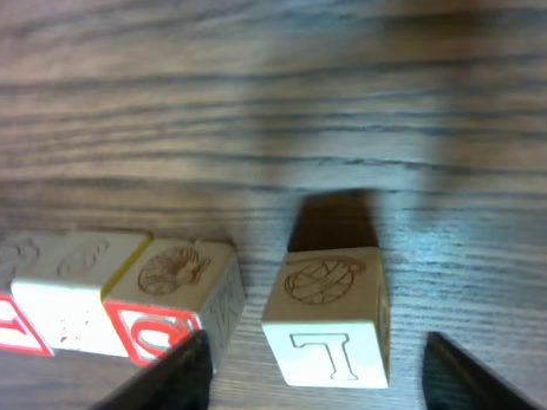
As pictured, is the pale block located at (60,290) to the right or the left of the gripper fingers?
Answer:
left
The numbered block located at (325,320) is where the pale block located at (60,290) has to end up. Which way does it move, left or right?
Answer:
right
